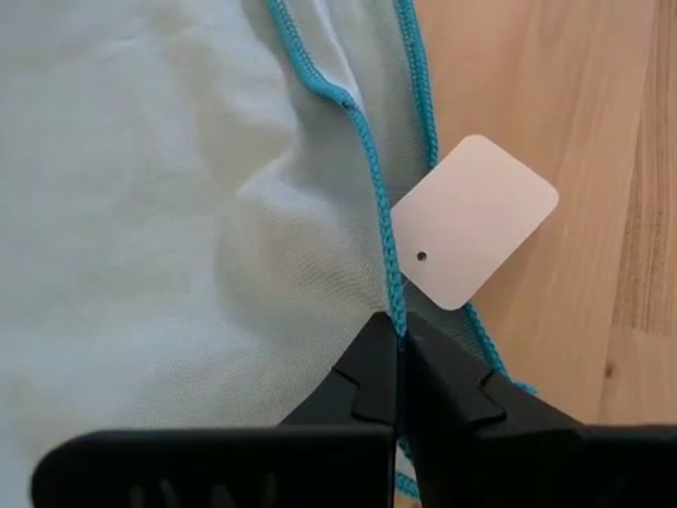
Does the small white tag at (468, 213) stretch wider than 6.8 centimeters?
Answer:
Nope
